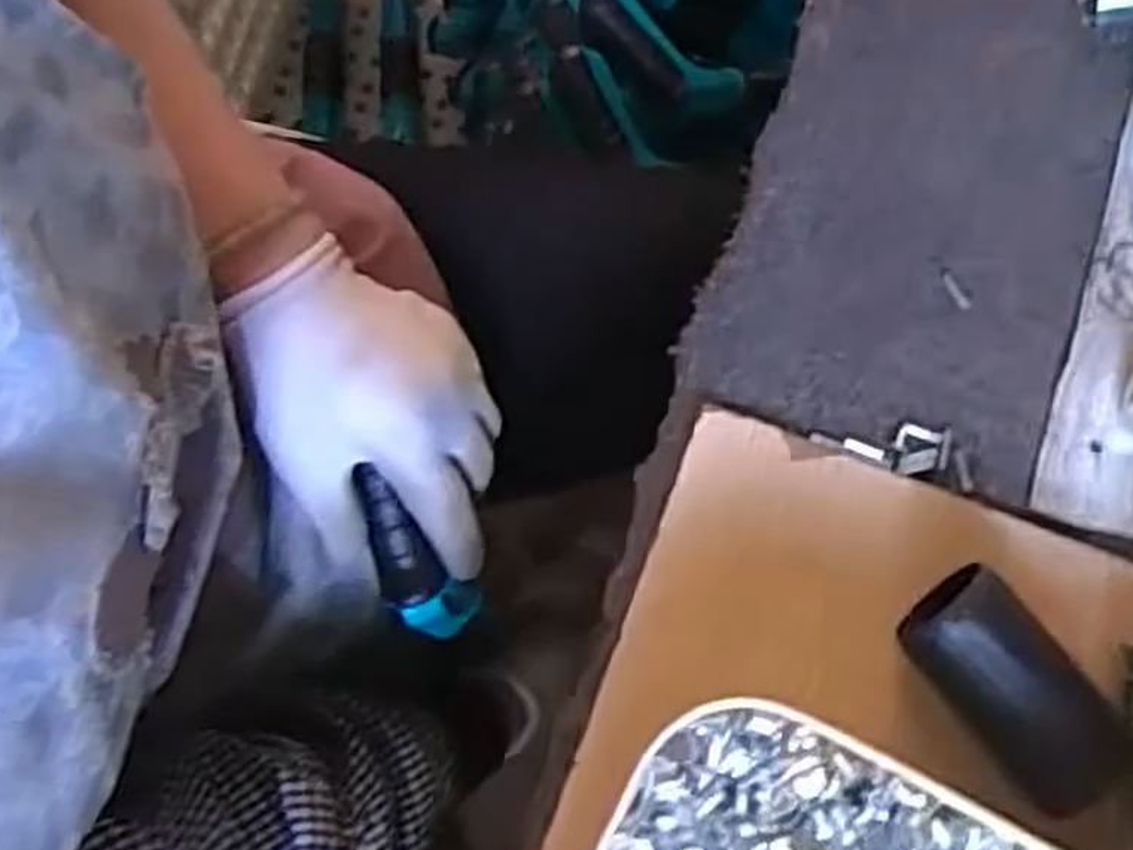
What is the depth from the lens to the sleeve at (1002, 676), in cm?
29.5
